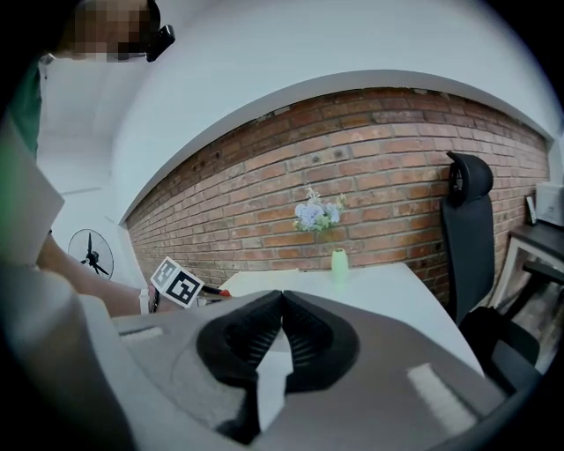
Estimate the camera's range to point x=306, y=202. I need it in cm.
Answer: Roughly 51.0 centimeters.
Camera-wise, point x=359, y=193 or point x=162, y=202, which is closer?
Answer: Point x=359, y=193.
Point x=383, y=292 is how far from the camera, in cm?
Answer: Roughly 32.7 centimeters.
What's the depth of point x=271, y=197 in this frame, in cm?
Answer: Roughly 55.0 centimeters.
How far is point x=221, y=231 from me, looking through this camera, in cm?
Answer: Roughly 67.8 centimeters.
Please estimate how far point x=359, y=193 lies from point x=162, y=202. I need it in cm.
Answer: Roughly 130.6 centimeters.
